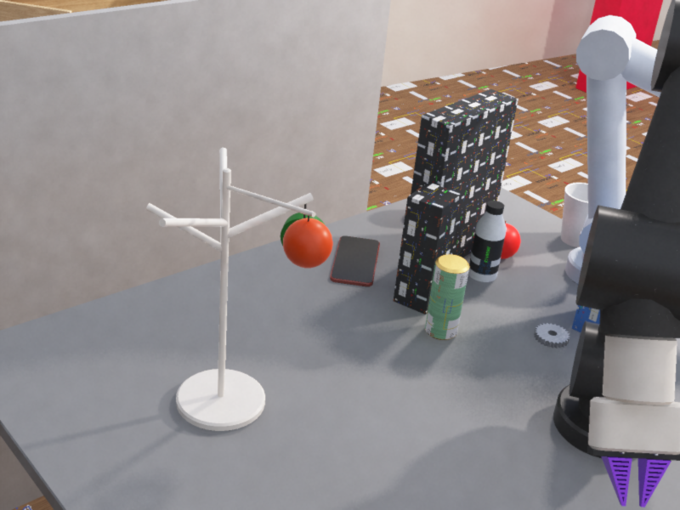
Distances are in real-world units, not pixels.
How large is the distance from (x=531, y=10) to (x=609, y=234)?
4286mm

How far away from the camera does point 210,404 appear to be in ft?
4.238

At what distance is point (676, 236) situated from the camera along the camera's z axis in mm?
908

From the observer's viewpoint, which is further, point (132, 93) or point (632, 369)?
point (132, 93)

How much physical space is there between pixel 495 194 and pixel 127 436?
828 millimetres

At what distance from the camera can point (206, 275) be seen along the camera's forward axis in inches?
62.95

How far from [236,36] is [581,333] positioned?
0.974 meters

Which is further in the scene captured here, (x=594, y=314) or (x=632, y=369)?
(x=594, y=314)

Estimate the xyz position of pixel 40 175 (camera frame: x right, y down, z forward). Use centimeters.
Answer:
(-56.2, -14.9, 174.3)

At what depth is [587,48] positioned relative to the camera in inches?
58.49

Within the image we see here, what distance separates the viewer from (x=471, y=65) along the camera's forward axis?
4.865m

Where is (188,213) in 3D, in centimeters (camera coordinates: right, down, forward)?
(-33.0, -9.0, 201.9)

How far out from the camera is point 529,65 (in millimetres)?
5063

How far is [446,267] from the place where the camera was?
143.1 cm

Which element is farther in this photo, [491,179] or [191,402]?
[491,179]

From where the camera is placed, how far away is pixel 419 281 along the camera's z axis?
1.533 m

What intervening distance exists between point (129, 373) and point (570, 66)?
423.7cm
